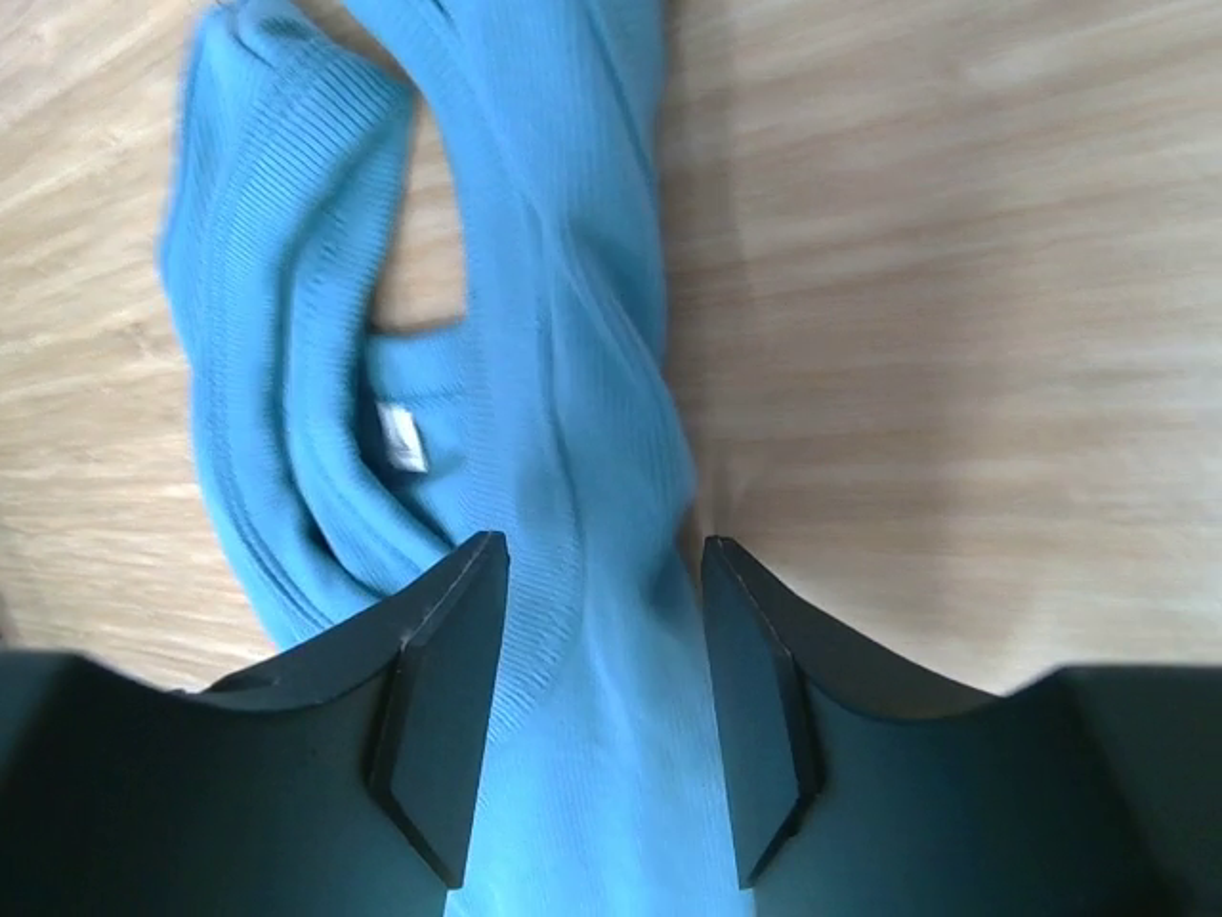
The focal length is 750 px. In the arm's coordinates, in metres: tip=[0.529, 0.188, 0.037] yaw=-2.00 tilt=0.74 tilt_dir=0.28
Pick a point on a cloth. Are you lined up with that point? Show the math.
Cloth: pixel (545, 421)
Spot straight below the gripper: (599, 547)
Offset right in the picture ≈ -0.013 m
Offset up in the picture ≈ 0.025 m
Picture right, in the arm's axes = (cos(yaw), sin(yaw)) = (cos(-2.00), sin(-2.00)) = (-0.416, -0.909)
Picture up, in the arm's axes = (-sin(yaw), cos(yaw)) = (0.909, -0.416)
Move = offset right × picture right + offset up × picture up = -0.013 × (-0.416, -0.909) + 0.025 × (0.909, -0.416) = (0.028, 0.001) m
Goal = tip + move = (0.529, 0.188) + (0.028, 0.001) = (0.557, 0.189) m
Distance to move = √(0.028² + 0.001²) = 0.028 m
Lined up (within 0.02 m)? 0.028 ≥ 0.02, so no
